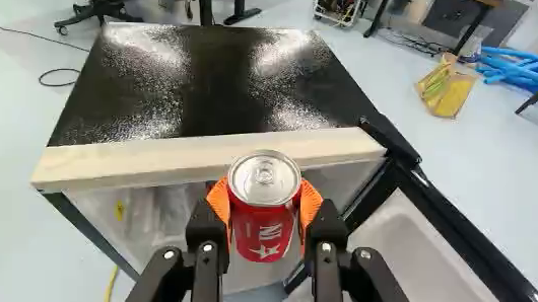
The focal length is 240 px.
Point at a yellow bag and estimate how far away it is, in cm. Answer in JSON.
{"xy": [444, 89], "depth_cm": 180.1}
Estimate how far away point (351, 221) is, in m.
0.460
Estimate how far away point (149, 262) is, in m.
0.119
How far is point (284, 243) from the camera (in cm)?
21.4
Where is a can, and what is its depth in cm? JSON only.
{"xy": [263, 179], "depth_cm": 18.0}
